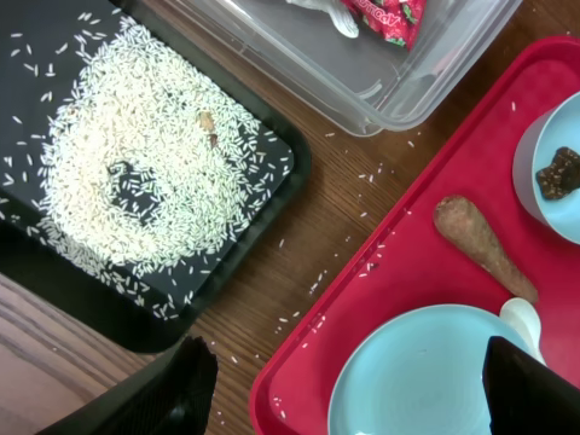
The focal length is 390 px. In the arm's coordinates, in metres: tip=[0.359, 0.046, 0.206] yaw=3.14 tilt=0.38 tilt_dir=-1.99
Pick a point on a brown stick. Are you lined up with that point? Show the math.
Brown stick: at (463, 227)
Going straight down, the gripper lands at: (303, 232)
Gap right in the picture ≈ 0.118 m
Gap up in the picture ≈ 0.007 m
Picture right, in the arm's axes = (cos(yaw), sin(yaw)) = (cos(3.14), sin(3.14)) = (-1.000, 0.002)
Picture up, in the arm's axes = (-sin(yaw), cos(yaw)) = (-0.002, -1.000)
Move = gap right · picture right + gap up · picture up = 0.118 · (-1.000, 0.002) + 0.007 · (-0.002, -1.000) = (-0.118, -0.007) m
New position = tip + move = (0.359, 0.046) + (-0.118, -0.007) = (0.241, 0.039) m
Length of the move = √((-0.118)² + (-0.007)²) = 0.118 m
Lined up (within 0.02 m)? 0.118 ≥ 0.02, so no
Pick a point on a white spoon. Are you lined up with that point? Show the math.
White spoon: at (520, 315)
Going straight down, the gripper lands at: (303, 232)
Gap right in the picture ≈ 0.182 m
Gap up in the picture ≈ -0.072 m
Picture right, in the arm's axes = (cos(yaw), sin(yaw)) = (cos(3.14), sin(3.14)) = (-1.000, 0.002)
Picture up, in the arm's axes = (-sin(yaw), cos(yaw)) = (-0.002, -1.000)
Move = gap right · picture right + gap up · picture up = 0.182 · (-1.000, 0.002) + (-0.072) · (-0.002, -1.000) = (-0.182, 0.072) m
New position = tip + move = (0.359, 0.046) + (-0.182, 0.072) = (0.177, 0.118) m
Length of the move = √((-0.182)² + 0.072²) = 0.196 m
Lined up (within 0.02 m)? 0.196 ≥ 0.02, so no
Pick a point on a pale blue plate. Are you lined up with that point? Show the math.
Pale blue plate: at (410, 386)
Going straight down, the gripper lands at: (303, 232)
Gap right in the picture ≈ 0.090 m
Gap up in the picture ≈ -0.133 m
Picture right, in the arm's axes = (cos(yaw), sin(yaw)) = (cos(3.14), sin(3.14)) = (-1.000, 0.002)
Picture up, in the arm's axes = (-sin(yaw), cos(yaw)) = (-0.002, -1.000)
Move = gap right · picture right + gap up · picture up = 0.090 · (-1.000, 0.002) + (-0.133) · (-0.002, -1.000) = (-0.090, 0.133) m
New position = tip + move = (0.359, 0.046) + (-0.090, 0.133) = (0.269, 0.179) m
Length of the move = √((-0.090)² + 0.133²) = 0.161 m
Lined up (within 0.02 m)? 0.161 ≥ 0.02, so no
